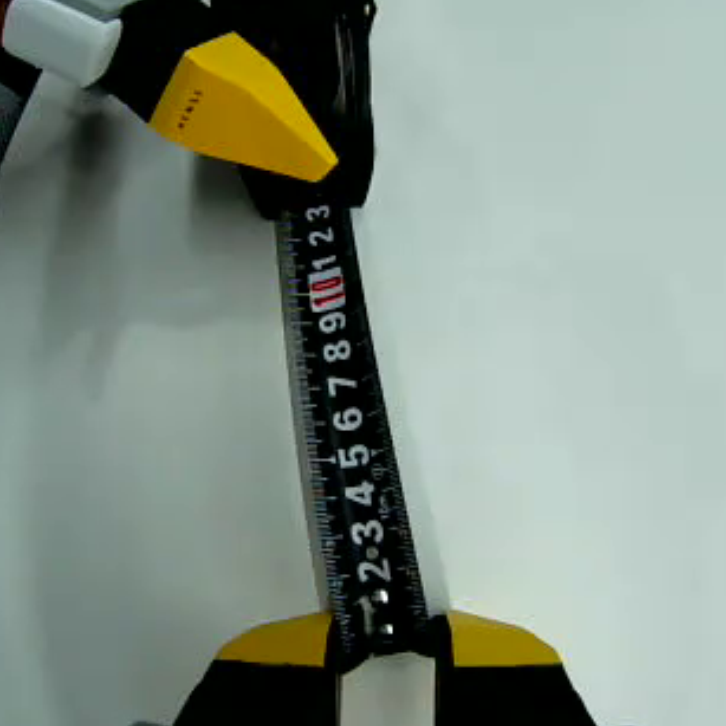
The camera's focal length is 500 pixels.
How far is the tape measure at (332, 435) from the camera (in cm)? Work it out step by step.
Real span ≈ 2.3 cm
Opposite edges: (298, 442), (389, 425)
Span in pixels = √((389 − 298)² + (442 − 425)²) = 93 px
Distance = focal length × real span / span in pixels = 500 × 2.3 / 93 = 12.4 cm
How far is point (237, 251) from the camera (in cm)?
16.1
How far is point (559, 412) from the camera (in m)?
0.14
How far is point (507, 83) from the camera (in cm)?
19.3
